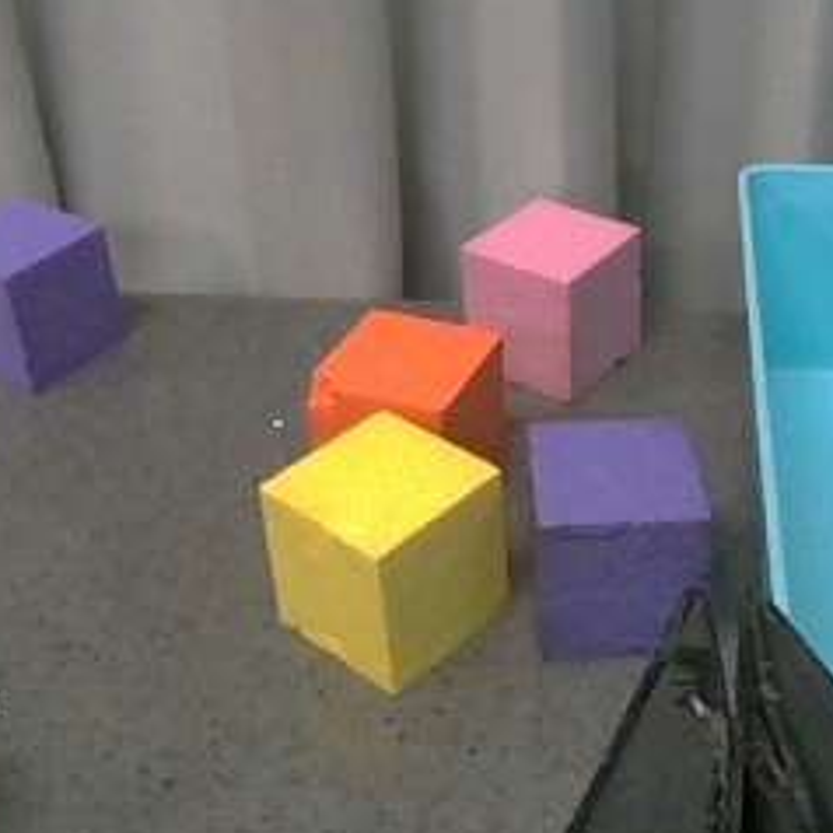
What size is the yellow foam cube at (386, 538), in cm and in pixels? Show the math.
True span ≈ 8.1 cm
Edge pixels: (320, 450), (460, 638)
Span in the image = √((460 - 320)² + (638 - 450)²) = 234 px
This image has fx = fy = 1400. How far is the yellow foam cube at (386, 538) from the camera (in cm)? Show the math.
Distance = focal length · true span / span in the image = 1400 · 8.1 / 234 = 48.5 cm
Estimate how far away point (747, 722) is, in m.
0.083
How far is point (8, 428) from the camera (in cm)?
61.3
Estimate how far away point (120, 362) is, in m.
0.660
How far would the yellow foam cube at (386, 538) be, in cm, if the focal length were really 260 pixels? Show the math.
Distance = focal length · true span / span in the image = 260 · 8.1 / 234 = 9.0 cm
